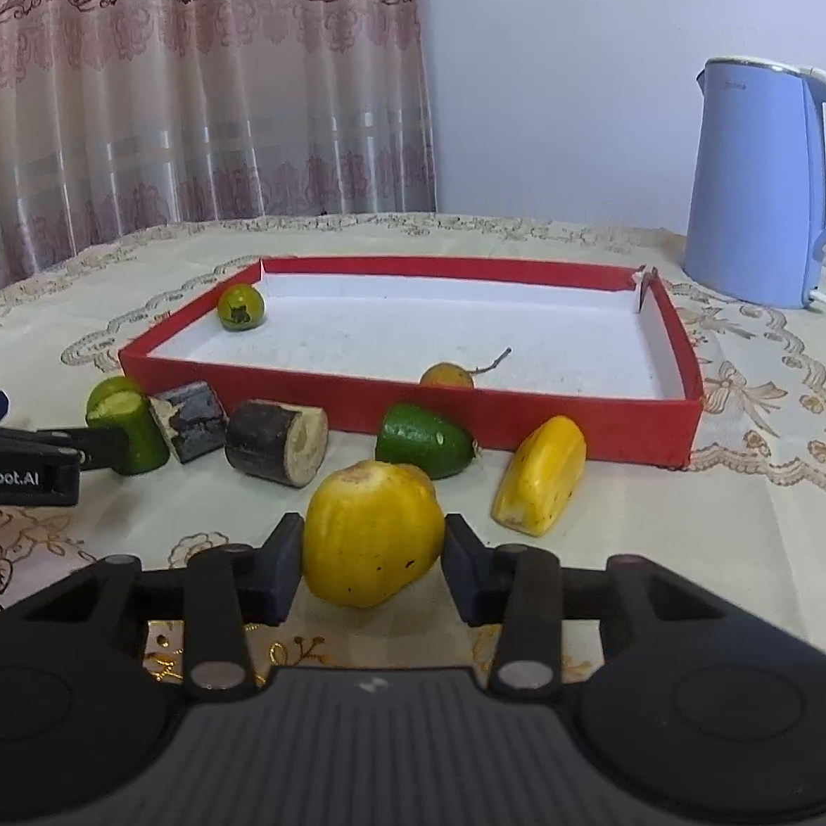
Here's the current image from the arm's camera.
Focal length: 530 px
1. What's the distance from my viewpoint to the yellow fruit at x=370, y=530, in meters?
Depth: 0.120 m.
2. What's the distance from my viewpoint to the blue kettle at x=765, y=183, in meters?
Depth: 0.335 m.
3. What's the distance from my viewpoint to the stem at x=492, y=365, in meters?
Depth: 0.303 m.
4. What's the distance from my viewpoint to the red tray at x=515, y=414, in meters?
Depth: 0.216 m.
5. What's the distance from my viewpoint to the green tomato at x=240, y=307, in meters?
Depth: 0.363 m.
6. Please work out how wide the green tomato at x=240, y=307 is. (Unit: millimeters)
Something like 35 mm.
